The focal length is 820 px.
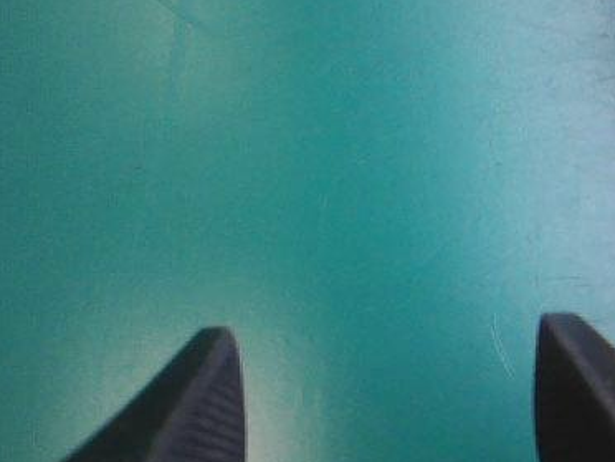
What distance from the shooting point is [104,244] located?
0.319 m

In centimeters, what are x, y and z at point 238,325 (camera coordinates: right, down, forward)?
(-2.4, 3.3, 29.8)

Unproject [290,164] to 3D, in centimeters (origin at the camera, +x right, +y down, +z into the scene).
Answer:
(-0.6, -2.5, 30.5)

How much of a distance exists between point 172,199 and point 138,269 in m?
0.029

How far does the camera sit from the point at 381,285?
11.28 inches

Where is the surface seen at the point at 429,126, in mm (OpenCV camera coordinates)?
(44, -38, 292)

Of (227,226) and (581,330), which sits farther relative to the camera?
(227,226)

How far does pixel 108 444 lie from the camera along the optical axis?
90 millimetres

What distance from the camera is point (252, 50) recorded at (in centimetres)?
31.9

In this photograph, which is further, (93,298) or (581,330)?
(93,298)

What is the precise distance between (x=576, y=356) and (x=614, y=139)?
194mm

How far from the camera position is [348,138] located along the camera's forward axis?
0.300m

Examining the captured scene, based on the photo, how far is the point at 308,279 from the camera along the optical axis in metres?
0.295

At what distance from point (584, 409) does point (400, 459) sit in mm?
189

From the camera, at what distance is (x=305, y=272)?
0.969 ft

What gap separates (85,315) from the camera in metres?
0.316

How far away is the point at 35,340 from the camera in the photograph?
1.047ft

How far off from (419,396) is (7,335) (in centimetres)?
15.7

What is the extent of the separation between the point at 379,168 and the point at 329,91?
0.036 m

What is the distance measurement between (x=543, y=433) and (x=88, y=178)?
0.813ft
